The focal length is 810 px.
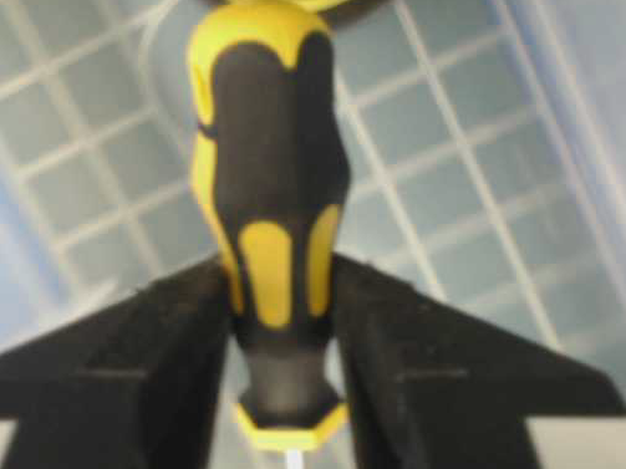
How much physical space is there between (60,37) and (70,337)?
0.537 feet

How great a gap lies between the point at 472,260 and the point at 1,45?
0.518 feet

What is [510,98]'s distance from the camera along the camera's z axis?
239mm

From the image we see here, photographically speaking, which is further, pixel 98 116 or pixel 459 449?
pixel 98 116

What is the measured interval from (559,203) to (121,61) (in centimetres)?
13.9

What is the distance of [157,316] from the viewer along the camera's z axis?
11.2 cm

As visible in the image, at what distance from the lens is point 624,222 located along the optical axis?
0.24 m

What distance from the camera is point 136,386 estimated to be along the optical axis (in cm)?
8.7

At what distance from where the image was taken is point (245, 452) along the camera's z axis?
268 mm

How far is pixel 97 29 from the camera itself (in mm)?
240

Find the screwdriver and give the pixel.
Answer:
[266, 205]

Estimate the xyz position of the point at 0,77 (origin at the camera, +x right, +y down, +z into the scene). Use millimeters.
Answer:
(-96, -48, 246)

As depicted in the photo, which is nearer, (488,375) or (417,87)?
(488,375)

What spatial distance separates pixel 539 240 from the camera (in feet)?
0.81

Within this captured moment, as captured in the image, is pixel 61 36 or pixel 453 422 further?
pixel 61 36

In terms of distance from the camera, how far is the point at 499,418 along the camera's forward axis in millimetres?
80

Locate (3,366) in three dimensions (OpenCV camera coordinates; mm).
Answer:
(-35, 15, 91)
